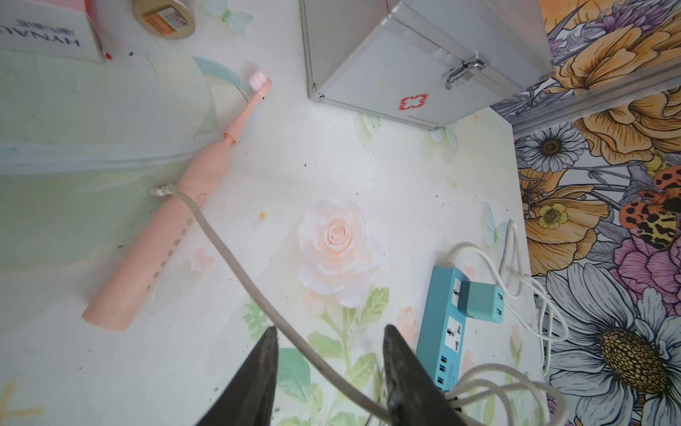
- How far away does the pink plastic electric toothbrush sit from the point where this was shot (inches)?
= 5.7
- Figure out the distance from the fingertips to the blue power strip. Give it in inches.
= 10.7
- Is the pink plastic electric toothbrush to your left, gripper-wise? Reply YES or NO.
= YES
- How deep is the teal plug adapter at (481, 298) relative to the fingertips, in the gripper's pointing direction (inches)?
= 6.5
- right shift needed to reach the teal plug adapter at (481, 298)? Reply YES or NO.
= YES
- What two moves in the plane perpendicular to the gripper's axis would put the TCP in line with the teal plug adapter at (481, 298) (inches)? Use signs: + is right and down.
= (7.6, 6.1)
